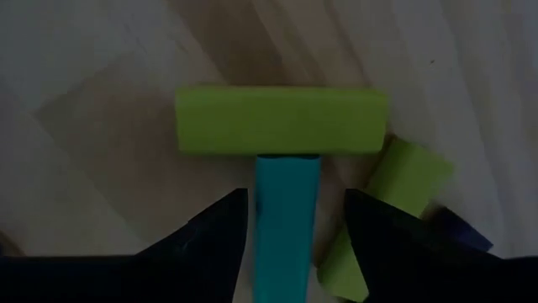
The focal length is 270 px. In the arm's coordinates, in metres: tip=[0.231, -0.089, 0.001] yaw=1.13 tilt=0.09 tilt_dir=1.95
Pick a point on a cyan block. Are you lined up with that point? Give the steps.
Cyan block: pixel (287, 220)
Where the gripper would land: (297, 200)
Offset right in the picture ≈ -0.004 m
Offset up in the picture ≈ -0.008 m
Picture right, in the arm's axes = (cos(yaw), sin(yaw)) = (cos(1.13), sin(1.13)) = (0.427, 0.904)
Picture up, in the arm's axes = (-sin(yaw), cos(yaw)) = (-0.904, 0.427)
Move = offset right × picture right + offset up × picture up = -0.004 × (0.427, 0.904) + (-0.008) × (-0.904, 0.427) = (0.006, -0.007) m
Goal = tip + move = (0.231, -0.089) + (0.006, -0.007) = (0.237, -0.096) m
Distance to move = √(0.006² + (-0.007)²) = 0.009 m
Lined up (within 0.02 m)? 0.009 < 0.02, so yes
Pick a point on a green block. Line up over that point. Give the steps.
Green block: pixel (282, 120)
Where the gripper would land: (297, 200)
Offset right in the picture ≈ -0.008 m
Offset up in the picture ≈ 0.033 m
Picture right, in the arm's axes = (cos(yaw), sin(yaw)) = (cos(1.13), sin(1.13)) = (0.427, 0.904)
Picture up, in the arm's axes = (-sin(yaw), cos(yaw)) = (-0.904, 0.427)
Move = offset right × picture right + offset up × picture up = -0.008 × (0.427, 0.904) + 0.033 × (-0.904, 0.427) = (-0.033, 0.007) m
Goal = tip + move = (0.231, -0.089) + (-0.033, 0.007) = (0.198, -0.082) m
Distance to move = √((-0.033)² + 0.007²) = 0.034 m
Lined up to begin with (within 0.02 m)? 0.034 ≥ 0.02, so no
